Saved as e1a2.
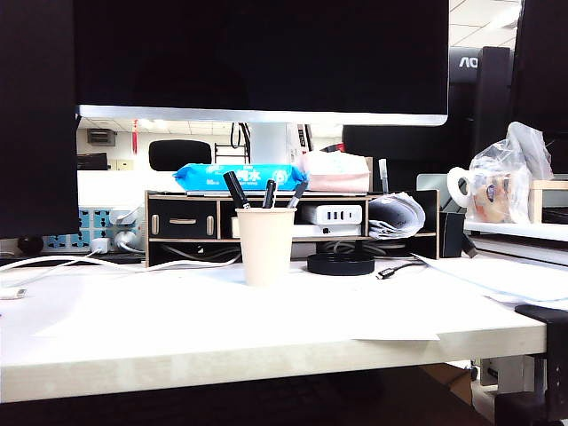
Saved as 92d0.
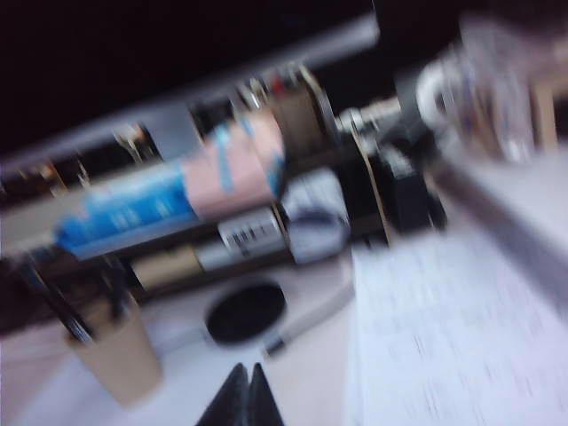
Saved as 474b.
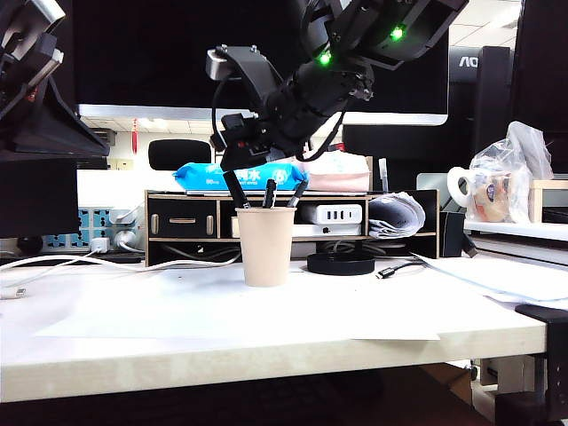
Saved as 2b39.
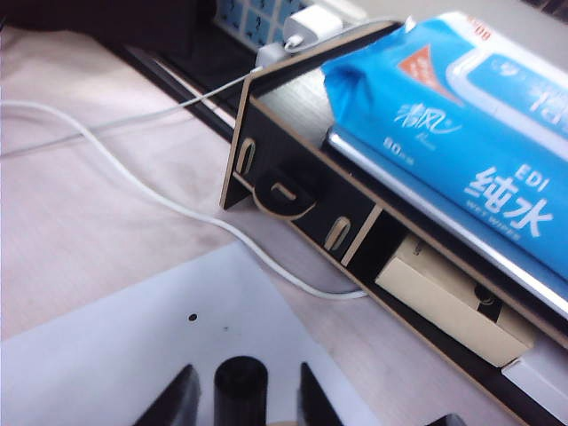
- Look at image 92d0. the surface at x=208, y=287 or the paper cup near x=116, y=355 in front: the paper cup near x=116, y=355
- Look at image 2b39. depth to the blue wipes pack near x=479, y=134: 7.3 in
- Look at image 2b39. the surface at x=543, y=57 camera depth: 13.1 in
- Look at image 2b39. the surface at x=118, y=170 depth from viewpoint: 12.7 in
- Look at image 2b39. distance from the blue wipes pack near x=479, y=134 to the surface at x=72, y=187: 10.8 in
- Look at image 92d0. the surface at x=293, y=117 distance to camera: 26.9 in
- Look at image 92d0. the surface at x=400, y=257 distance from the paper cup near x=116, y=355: 13.2 in
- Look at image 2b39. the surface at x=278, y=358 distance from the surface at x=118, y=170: 7.5 in
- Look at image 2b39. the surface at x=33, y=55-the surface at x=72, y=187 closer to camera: the surface at x=72, y=187
